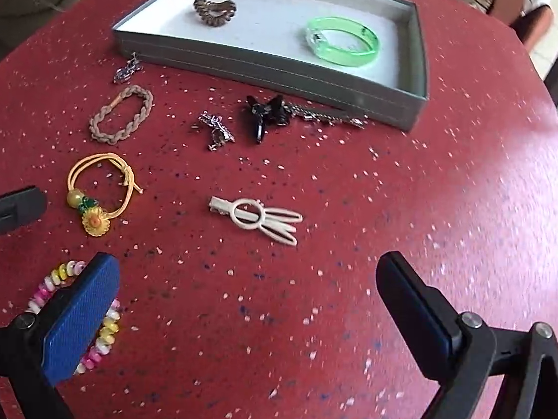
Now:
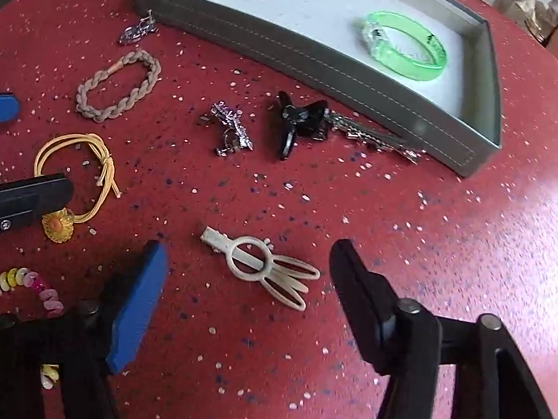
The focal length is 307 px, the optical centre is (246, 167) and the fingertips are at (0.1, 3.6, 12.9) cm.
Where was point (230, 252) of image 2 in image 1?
[233, 211]
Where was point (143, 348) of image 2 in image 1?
[181, 297]
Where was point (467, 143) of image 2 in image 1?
[402, 103]
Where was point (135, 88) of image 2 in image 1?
[136, 114]
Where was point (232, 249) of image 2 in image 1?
[234, 209]
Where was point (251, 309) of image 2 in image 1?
[257, 250]
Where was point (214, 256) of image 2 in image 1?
[222, 218]
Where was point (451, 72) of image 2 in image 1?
[386, 53]
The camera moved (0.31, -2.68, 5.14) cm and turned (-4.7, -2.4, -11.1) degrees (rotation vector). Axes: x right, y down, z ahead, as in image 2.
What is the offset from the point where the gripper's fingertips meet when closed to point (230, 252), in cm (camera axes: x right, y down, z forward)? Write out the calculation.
Same point in image 1: (233, 211)
Lens distortion: small
With the camera's turn undone = (233, 211) rotated by (4.7, 2.4, 11.1) degrees = (240, 184)
Shift in y = 184 - 252 = -68 px
Pixels from centre = 184 - 167 = 17 px
Depth = (focal length × move down - pixels from centre × move ahead) / shift = (307 × (-2.68) - 17 × 5.14) / (-68) = (-822.76 - 87.38) / (-68) = -910.14 / (-68) = 13.4 cm
Right of the camera = (x - centre x) × depth / focal length = (230 - 246) × 13.4 / 307 = -0.7 cm
Down from the camera = (y - centre y) × depth / focal length = (252 - 167) × 13.4 / 307 = 3.7 cm
Offset = (right, down, depth) - fingertips = (-0.7, 3.7, 13.4) - (0.1, 3.6, 12.9) = (-0.8, 0.1, 0.5) cm
Would closing now pinch that exact spot? yes
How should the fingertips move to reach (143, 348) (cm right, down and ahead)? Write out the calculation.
Same point in image 1: (181, 297)
Lens distortion: too large to triangulate
Depth by eye ≈ 11.1 cm
Right of the camera ≈ -4.5 cm
Down from the camera ≈ 7.9 cm
Offset = (right, down, depth) - fingertips = (-4.5, 7.9, 11.1) - (0.1, 3.6, 12.9) = (-4.6, 4.3, -1.8) cm
Would closing now pinch that exact spot? no
